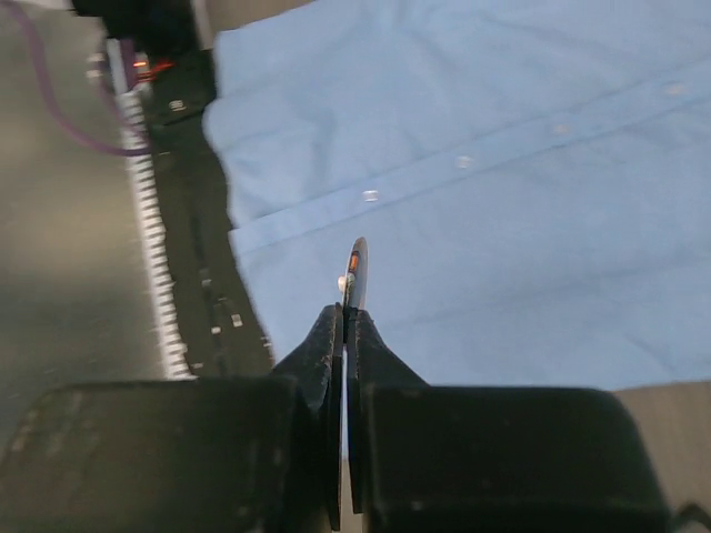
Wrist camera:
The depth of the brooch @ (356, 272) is 153 millimetres.
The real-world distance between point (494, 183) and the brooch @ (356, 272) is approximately 276 millimetres.
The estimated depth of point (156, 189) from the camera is 485 millimetres.
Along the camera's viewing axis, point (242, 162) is 452 millimetres out.
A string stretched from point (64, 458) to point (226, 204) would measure 452 millimetres.
